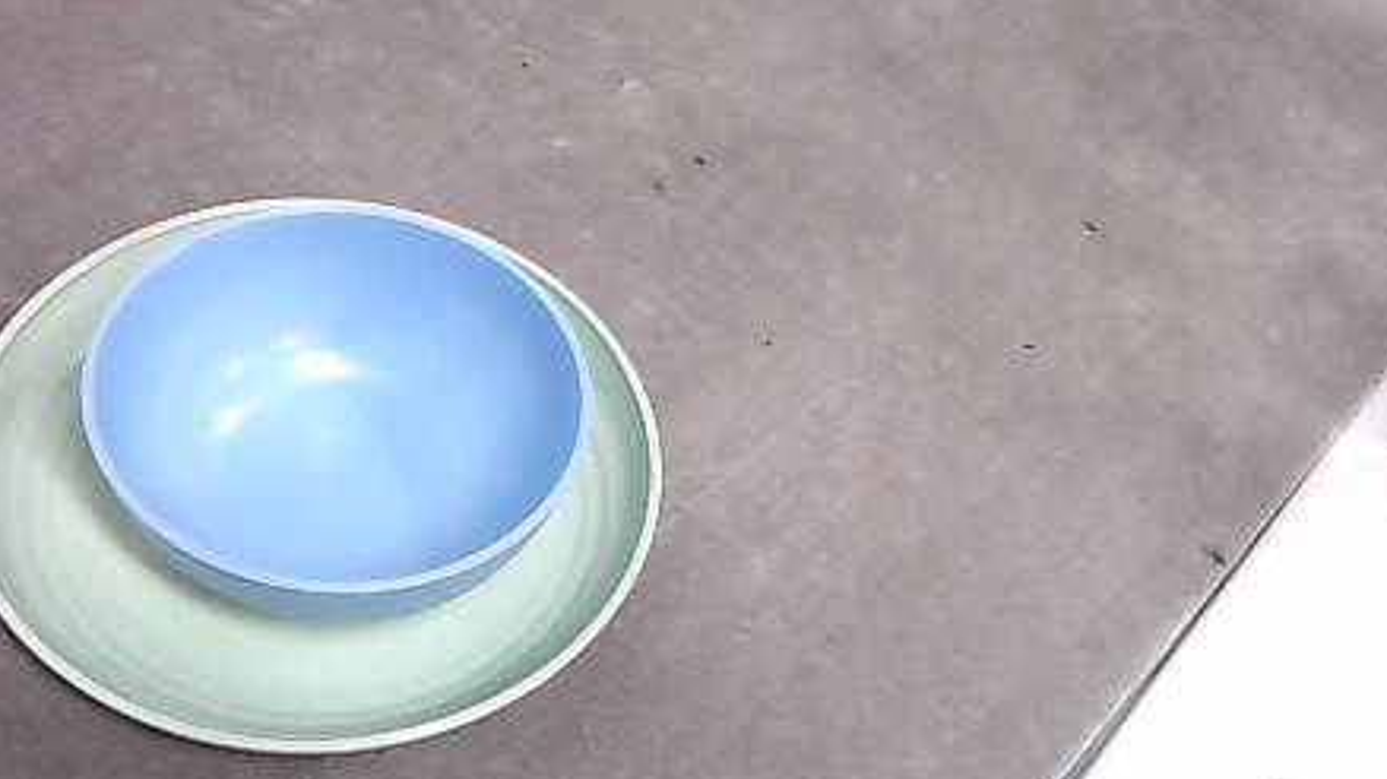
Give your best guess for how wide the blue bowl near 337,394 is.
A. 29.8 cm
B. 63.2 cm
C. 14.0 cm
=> C.
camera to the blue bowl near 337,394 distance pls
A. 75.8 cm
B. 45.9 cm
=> B.
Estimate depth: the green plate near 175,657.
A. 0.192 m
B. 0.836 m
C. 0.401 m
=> C.
